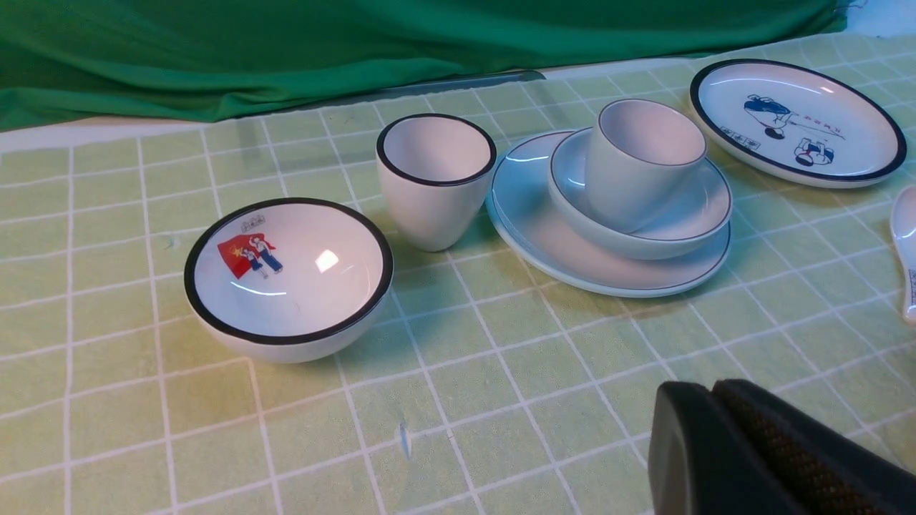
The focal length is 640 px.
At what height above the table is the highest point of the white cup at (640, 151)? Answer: 9.0 cm
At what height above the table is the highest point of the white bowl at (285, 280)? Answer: 5.2 cm
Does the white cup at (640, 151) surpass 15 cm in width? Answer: no
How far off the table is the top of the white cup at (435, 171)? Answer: 7.6 cm
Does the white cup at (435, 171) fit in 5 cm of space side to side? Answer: no
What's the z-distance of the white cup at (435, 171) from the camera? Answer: 44.5 cm
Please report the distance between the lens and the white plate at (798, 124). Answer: 60.3 cm
